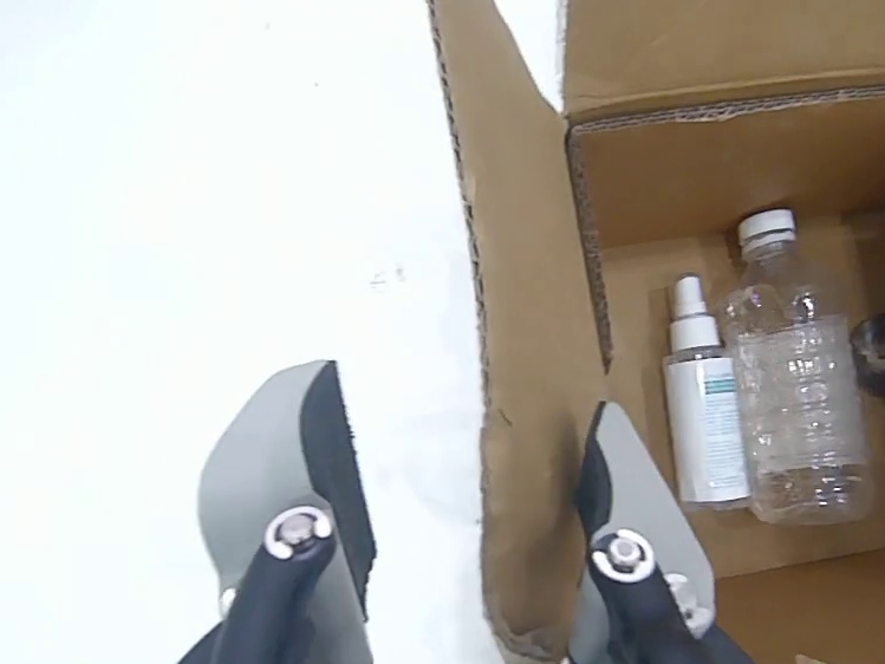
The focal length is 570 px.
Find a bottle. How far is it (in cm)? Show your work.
Position in the image: (701, 371)
Opposite edges: (685, 276), (716, 508)
Apparent size = sqrt((716 - 685)^2 + (508 - 276)^2) = 234 px
Physical size: about 12.6 cm
Depth = focal length * physical size / apparent size = 570 * 12.6 / 234 = 30.7 cm
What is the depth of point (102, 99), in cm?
33.0
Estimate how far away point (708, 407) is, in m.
0.292
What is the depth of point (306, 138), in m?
0.334
